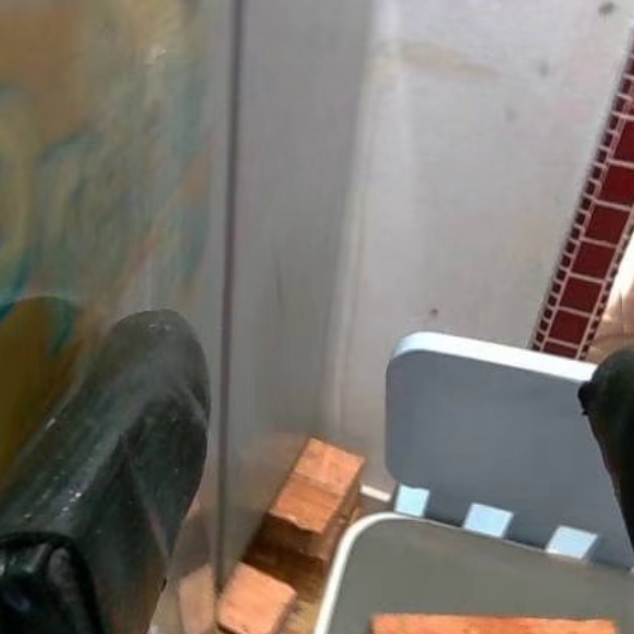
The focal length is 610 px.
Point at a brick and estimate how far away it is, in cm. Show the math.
Pixel: (256, 600)
Endpoints: (225, 591), (282, 623)
Apparent size = √((282 - 225)² + (623 - 591)²) = 65 px
Physical size ≈ 8.9 cm
Distance from the camera = focal length × physical size / apparent size = 610 × 8.9 / 65 = 83.5 cm
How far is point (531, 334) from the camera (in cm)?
91.8
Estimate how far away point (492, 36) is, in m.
0.761
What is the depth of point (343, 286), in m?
0.979
